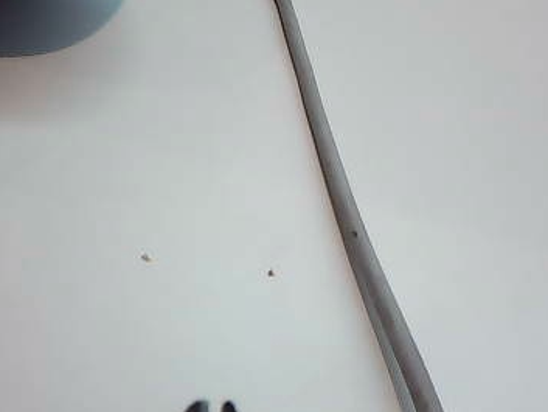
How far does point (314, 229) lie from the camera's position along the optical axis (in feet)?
0.817

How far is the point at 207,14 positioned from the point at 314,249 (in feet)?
0.497

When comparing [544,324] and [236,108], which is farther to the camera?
[236,108]

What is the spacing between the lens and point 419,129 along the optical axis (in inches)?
11.30

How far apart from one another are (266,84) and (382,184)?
74 millimetres

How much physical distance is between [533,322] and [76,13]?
0.243m

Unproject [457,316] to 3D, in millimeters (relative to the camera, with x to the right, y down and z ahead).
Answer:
(58, 34, 225)

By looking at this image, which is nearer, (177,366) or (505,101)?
(177,366)

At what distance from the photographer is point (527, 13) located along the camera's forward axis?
0.356 metres

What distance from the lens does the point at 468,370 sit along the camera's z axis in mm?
213

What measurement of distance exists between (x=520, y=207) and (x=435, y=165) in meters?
0.035

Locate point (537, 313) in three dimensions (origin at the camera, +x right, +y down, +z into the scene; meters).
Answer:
(0.084, 0.034, 0.228)

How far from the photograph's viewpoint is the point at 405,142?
0.281m

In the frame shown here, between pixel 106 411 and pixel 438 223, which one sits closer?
pixel 106 411

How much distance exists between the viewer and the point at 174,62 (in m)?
0.311

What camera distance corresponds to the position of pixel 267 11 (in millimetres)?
344

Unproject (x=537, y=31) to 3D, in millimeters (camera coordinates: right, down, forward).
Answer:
(131, -86, 344)

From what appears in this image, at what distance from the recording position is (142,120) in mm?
283

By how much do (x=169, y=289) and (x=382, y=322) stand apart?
6.8 centimetres

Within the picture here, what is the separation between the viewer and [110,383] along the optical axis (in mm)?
205
